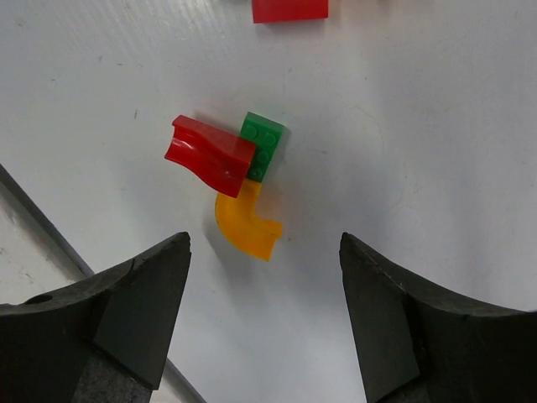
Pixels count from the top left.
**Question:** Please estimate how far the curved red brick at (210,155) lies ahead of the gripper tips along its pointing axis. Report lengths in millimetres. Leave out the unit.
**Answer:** 10

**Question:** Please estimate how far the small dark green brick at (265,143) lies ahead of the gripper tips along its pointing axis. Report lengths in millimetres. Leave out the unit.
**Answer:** 20

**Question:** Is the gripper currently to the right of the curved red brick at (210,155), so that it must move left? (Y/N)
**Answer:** Y

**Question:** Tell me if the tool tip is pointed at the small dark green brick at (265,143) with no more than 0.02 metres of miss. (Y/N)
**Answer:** N

